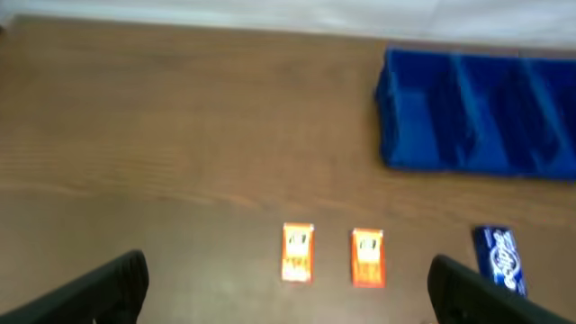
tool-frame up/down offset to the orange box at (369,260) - Down by 18.6 centimetres.
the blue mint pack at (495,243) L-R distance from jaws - Right by 23.9 centimetres.
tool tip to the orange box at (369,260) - 28.5 centimetres.
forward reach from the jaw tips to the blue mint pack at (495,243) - 20.8 centimetres.
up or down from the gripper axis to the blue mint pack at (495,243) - Down.
